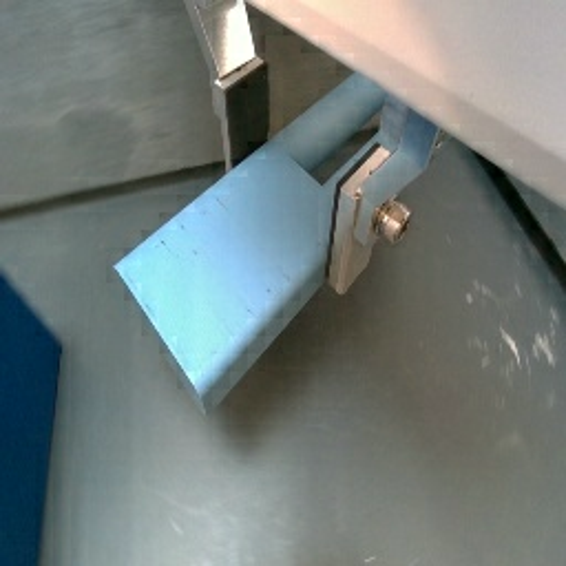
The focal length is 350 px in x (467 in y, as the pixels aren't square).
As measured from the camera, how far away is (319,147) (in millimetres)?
168

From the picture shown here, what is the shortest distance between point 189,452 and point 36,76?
0.192 metres

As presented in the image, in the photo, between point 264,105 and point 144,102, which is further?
point 144,102

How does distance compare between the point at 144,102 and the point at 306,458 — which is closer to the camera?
the point at 306,458

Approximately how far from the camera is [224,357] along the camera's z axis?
11.6cm

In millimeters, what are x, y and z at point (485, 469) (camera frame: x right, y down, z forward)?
(87, 58, 142)

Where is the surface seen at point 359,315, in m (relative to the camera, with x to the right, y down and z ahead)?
(0.043, 0.013, 0.179)

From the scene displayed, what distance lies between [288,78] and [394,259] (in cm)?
11.2

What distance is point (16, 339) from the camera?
5.64 inches

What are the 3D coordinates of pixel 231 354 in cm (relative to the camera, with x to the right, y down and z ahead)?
(-1.5, 1.8, 11.7)

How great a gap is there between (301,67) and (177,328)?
16.6 centimetres

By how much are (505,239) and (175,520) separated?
0.669ft

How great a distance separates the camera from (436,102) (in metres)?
0.066

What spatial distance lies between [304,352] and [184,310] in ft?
0.229

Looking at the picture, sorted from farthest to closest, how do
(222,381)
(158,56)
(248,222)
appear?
(158,56) → (248,222) → (222,381)

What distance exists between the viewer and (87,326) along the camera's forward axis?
0.183 m

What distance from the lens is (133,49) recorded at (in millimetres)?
211

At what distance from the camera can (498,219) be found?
20.4 centimetres

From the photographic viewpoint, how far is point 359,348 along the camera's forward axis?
0.170 meters

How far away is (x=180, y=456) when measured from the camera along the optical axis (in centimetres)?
15.0

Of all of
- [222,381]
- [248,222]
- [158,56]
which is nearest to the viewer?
[222,381]

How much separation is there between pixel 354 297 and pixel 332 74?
4.64 inches
